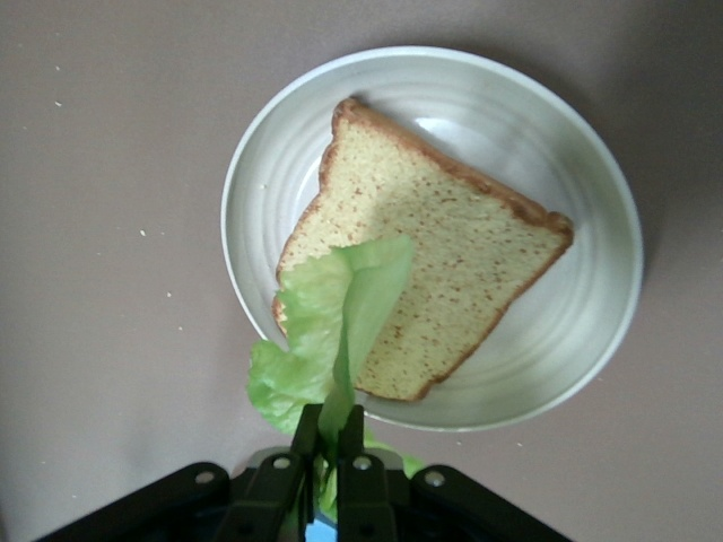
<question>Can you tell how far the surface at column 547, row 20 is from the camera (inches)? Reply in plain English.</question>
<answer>Maybe 6.6 inches.</answer>
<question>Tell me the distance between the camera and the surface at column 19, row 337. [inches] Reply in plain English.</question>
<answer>It's roughly 16.0 inches from the lens.</answer>
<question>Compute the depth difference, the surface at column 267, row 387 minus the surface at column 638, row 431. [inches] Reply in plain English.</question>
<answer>Approximately -3.4 inches.</answer>
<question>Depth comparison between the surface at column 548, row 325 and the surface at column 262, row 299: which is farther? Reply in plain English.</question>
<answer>The surface at column 262, row 299 is the farther one.</answer>
